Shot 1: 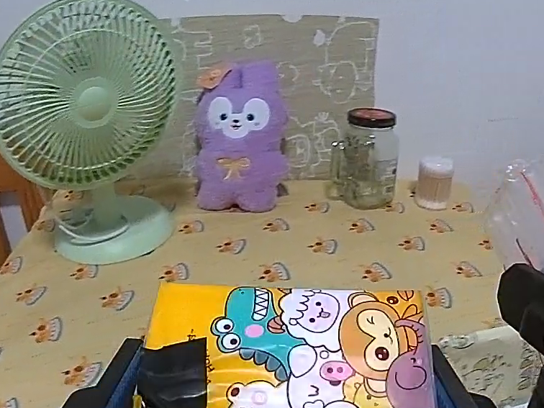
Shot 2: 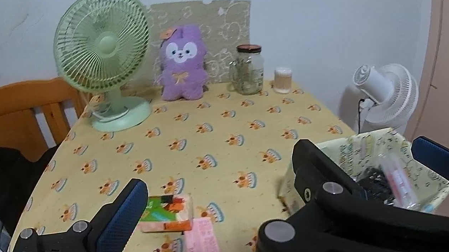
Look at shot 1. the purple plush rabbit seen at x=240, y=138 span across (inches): 5.2
